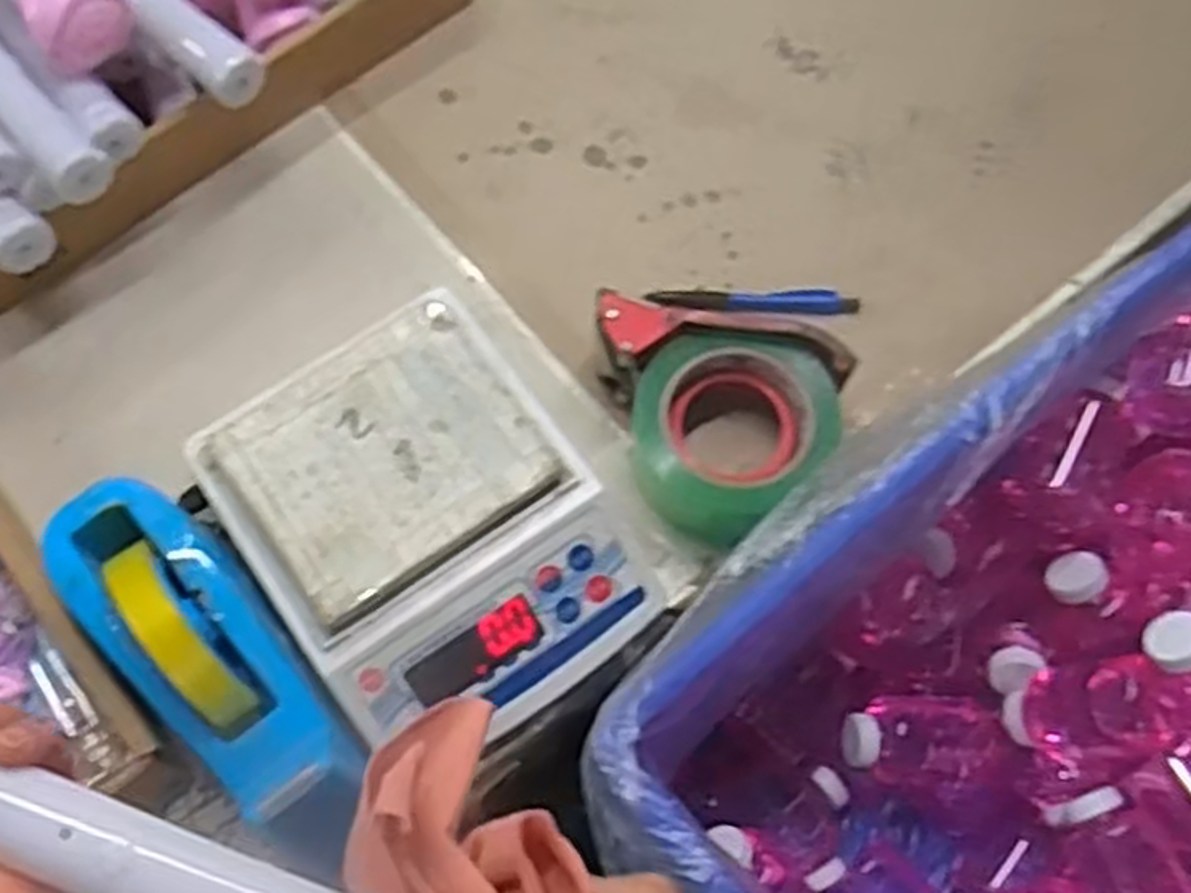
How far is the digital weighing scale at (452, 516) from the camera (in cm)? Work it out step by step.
Edge pixels: (315, 361), (542, 710)
Real size ~ 22.2 cm
Apparent size = sqrt((542 - 315)**2 + (710 - 361)**2) = 416 px
Focal length ~ 1130 px
Depth = focal length * real size / apparent size = 1130 * 22.2 / 416 = 60.3 cm
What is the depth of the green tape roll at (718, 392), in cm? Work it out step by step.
Edge pixels: (732, 332), (732, 546)
Real size ~ 11.9 cm
Apparent size = 546 - 332 = 214 px
Depth = focal length * real size / apparent size = 1130 * 11.9 / 214 = 62.8 cm
